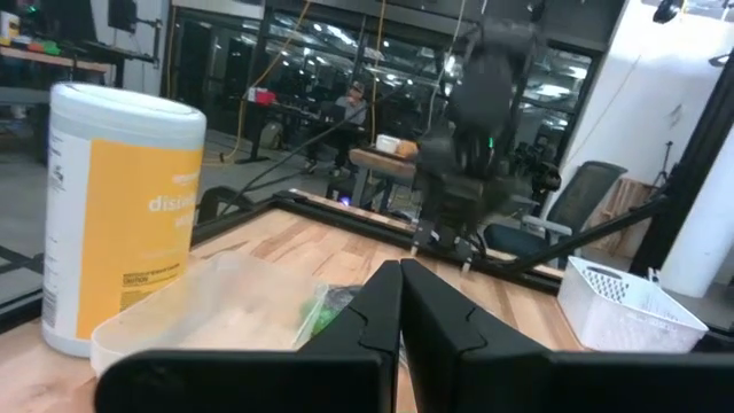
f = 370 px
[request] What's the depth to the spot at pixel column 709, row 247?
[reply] The spot at pixel column 709, row 247 sits about 366.9 centimeters away.
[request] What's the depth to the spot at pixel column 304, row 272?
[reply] The spot at pixel column 304, row 272 sits about 55.6 centimeters away.
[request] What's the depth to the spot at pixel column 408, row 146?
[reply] The spot at pixel column 408, row 146 sits about 236.0 centimeters away.
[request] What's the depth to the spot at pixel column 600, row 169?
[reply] The spot at pixel column 600, row 169 sits about 225.7 centimeters away.
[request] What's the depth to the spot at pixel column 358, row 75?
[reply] The spot at pixel column 358, row 75 sits about 456.4 centimeters away.
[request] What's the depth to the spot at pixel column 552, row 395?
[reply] The spot at pixel column 552, row 395 sits about 3.6 centimeters away.
